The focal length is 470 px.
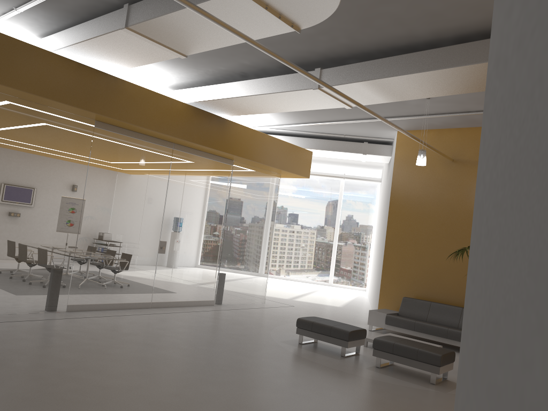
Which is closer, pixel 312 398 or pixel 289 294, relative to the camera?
pixel 312 398

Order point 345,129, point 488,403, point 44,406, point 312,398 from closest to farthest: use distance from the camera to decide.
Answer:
point 488,403, point 44,406, point 312,398, point 345,129

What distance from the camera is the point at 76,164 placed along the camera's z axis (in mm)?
7950

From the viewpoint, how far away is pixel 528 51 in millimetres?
2307

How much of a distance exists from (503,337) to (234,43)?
16.7 feet

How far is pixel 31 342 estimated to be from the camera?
5900 mm

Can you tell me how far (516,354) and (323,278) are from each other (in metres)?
17.3

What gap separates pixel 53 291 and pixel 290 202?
12648 millimetres

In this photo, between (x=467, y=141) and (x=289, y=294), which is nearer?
(x=467, y=141)

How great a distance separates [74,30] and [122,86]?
121 centimetres

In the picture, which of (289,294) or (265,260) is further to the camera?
(289,294)

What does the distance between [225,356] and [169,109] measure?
465cm

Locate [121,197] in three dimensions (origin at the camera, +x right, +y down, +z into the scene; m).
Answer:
(-2.78, -0.14, 8.65)

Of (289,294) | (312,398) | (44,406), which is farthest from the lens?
(289,294)

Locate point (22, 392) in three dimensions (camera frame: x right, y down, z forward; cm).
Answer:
(-227, 169, 429)

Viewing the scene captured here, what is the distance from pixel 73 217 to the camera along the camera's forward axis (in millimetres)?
7955

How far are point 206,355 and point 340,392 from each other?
187 cm

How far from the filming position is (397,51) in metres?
6.72

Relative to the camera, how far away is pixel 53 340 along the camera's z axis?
20.2 ft

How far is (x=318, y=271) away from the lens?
1914 centimetres

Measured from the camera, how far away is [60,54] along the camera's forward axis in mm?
7502

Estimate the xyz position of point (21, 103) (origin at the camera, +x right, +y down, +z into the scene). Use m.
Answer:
(-3.85, -1.55, 7.23)

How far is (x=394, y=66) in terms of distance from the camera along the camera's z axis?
647 centimetres
